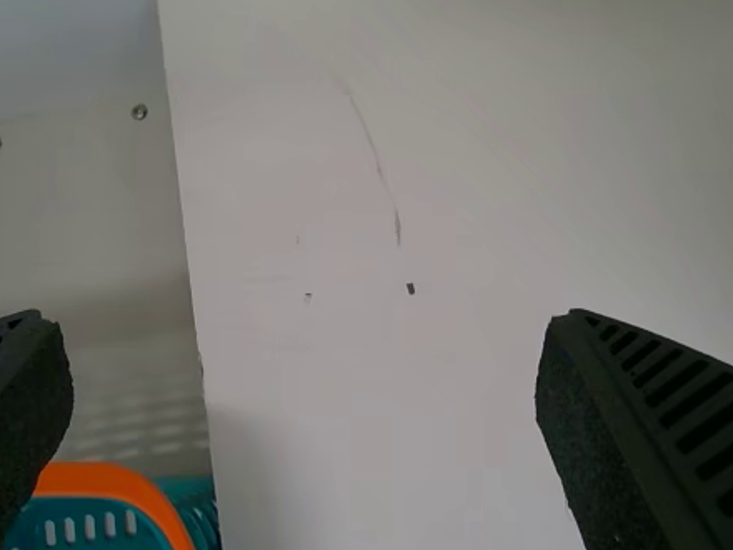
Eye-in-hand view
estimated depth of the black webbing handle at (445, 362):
not in the image
the cream table at (383, 432) depth from viewpoint:
361 millimetres
camera-to-point (364, 220) distance:
376 millimetres
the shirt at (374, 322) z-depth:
not in view
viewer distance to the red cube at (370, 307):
red cube not found
which nearer point (385, 289) vs point (145, 542):
point (385, 289)
